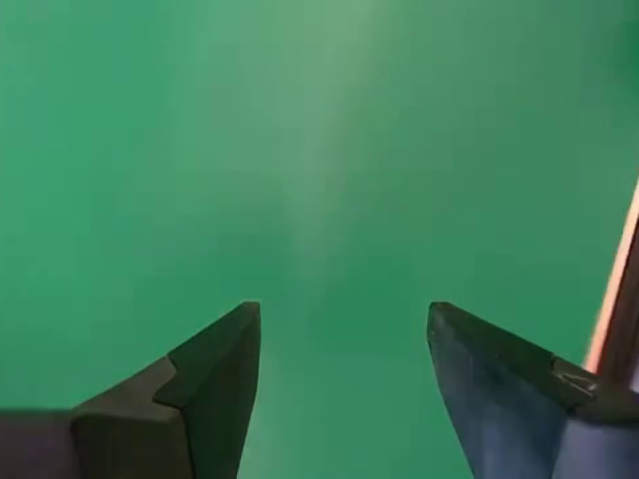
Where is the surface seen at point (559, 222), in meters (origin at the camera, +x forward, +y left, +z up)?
(0.189, -0.104, 0.007)

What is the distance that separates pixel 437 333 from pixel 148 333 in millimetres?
109

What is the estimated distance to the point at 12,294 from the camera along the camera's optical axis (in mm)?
151

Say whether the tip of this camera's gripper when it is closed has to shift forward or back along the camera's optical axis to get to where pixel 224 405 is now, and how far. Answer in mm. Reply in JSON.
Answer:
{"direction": "back", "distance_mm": 35}

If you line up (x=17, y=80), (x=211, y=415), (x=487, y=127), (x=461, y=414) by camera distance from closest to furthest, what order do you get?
(x=211, y=415) → (x=461, y=414) → (x=17, y=80) → (x=487, y=127)

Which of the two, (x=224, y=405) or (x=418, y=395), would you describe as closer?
(x=224, y=405)

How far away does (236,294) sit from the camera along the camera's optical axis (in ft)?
0.540

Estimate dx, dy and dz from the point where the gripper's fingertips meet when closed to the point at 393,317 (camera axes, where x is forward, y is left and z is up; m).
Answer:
(0.066, -0.023, -0.012)

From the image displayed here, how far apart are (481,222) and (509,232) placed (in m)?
0.013

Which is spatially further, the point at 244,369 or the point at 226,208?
the point at 226,208

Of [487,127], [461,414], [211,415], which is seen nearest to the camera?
[211,415]

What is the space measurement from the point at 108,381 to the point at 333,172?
11.6 cm

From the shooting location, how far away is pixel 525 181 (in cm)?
18.7

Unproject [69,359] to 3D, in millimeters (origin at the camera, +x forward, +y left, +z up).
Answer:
(154, 92, -44)

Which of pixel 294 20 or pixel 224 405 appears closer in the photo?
pixel 224 405

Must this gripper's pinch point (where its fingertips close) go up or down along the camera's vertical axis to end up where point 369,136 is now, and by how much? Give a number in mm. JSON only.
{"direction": "up", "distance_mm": 62}

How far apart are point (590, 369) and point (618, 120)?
11.1cm

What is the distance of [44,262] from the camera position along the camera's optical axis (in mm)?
153

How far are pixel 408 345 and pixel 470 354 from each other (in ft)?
0.313

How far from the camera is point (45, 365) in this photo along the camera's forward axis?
152 millimetres

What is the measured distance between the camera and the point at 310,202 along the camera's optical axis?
170mm

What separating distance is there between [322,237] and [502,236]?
7.7 centimetres

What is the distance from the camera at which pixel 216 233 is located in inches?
6.44

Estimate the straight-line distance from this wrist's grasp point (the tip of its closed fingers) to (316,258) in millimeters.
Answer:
62

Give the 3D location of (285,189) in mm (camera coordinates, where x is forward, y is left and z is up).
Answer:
(168, 13, 19)

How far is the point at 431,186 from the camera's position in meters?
0.179

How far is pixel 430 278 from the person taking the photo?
0.178 m
